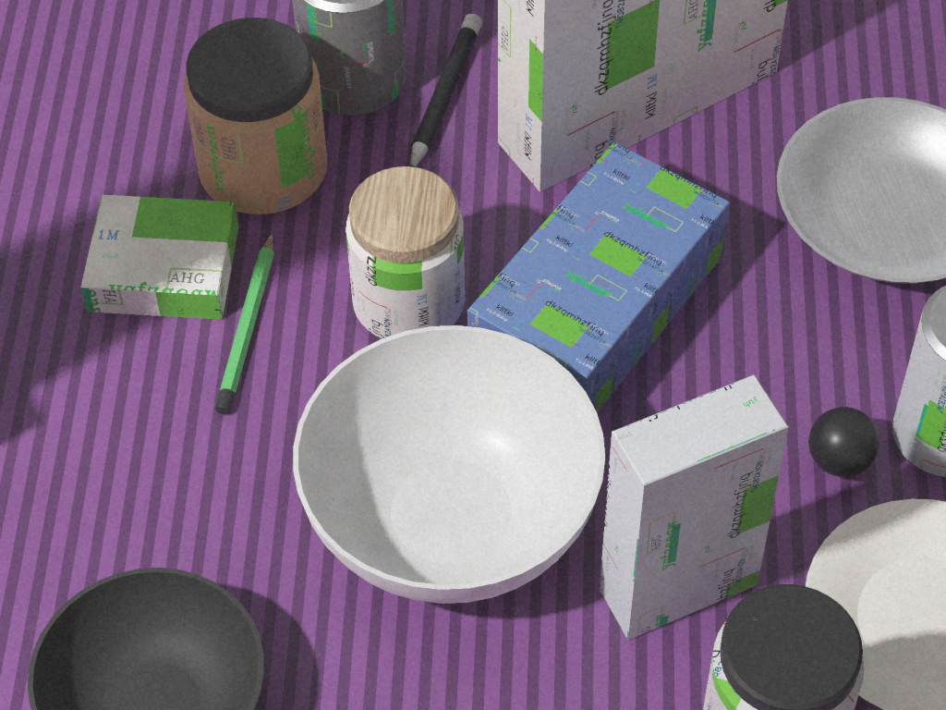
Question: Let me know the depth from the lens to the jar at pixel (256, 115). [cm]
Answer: 138

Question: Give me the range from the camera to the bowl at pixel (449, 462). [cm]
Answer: 135

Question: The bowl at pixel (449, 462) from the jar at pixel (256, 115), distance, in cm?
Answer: 25

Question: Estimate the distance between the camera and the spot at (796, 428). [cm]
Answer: 137

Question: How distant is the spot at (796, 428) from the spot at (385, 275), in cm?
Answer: 27

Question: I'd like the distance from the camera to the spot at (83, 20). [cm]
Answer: 157

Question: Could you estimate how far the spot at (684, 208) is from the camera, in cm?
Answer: 139

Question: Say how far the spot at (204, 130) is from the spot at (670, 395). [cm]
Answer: 34

